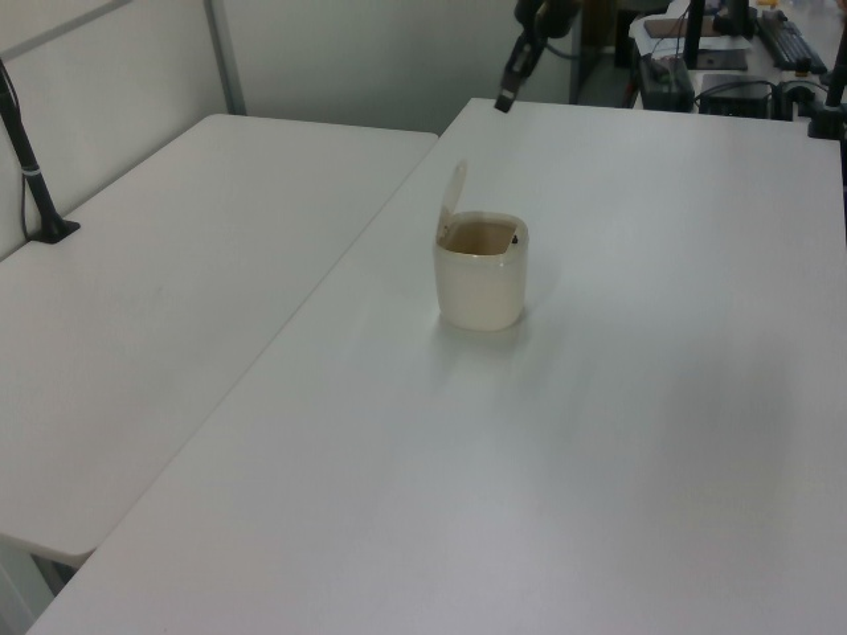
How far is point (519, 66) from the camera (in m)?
1.000
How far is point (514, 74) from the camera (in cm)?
100.8
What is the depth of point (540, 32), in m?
0.984
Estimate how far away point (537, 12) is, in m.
0.970
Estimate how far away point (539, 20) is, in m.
0.974
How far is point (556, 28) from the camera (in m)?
0.981
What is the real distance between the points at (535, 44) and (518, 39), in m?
0.033
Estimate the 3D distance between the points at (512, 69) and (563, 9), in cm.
9.0
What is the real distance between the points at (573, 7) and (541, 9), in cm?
3.9
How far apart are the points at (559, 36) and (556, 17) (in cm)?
2.8
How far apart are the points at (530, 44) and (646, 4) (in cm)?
18.9
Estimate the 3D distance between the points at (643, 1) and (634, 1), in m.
0.010
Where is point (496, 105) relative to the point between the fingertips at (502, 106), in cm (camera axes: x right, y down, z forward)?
-0.8, 0.0, -0.6
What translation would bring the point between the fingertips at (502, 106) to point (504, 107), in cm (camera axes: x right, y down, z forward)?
0.2, 0.6, -1.4
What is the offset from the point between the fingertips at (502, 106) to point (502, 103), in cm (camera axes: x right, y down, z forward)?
-0.2, 0.1, -1.7
